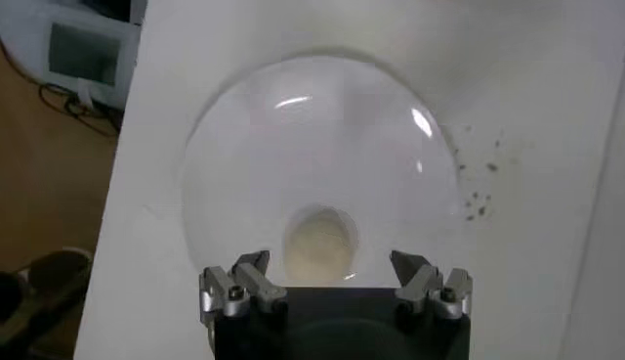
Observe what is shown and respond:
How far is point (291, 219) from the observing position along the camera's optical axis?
1.250ft

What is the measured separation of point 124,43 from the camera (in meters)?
0.819

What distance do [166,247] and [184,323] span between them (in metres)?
0.093

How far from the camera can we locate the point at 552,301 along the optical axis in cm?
42.2

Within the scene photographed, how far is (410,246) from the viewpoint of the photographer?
39.4 centimetres

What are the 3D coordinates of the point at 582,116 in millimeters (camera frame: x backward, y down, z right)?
(-413, -84, 347)

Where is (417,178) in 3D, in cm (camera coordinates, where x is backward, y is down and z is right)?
(-38.7, -0.3, 12.3)

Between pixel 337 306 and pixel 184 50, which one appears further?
pixel 184 50

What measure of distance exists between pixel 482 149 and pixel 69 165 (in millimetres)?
1281

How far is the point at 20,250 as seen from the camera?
3.668ft

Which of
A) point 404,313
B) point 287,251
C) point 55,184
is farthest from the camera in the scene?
point 55,184

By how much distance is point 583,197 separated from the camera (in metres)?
0.418

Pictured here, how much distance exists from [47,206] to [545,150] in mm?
1430

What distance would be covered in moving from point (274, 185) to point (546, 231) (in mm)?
358

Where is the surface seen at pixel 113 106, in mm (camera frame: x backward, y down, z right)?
(-883, -209, -564)

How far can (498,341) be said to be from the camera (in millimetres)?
418

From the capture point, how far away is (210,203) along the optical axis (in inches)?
14.45

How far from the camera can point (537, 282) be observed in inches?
16.47

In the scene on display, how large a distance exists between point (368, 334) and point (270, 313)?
4.5cm

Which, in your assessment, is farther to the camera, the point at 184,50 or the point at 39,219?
the point at 39,219

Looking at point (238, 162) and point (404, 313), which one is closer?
point (404, 313)

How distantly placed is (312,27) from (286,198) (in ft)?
0.669

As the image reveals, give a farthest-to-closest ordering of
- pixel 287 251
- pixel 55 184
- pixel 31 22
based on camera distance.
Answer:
pixel 55 184 > pixel 31 22 > pixel 287 251
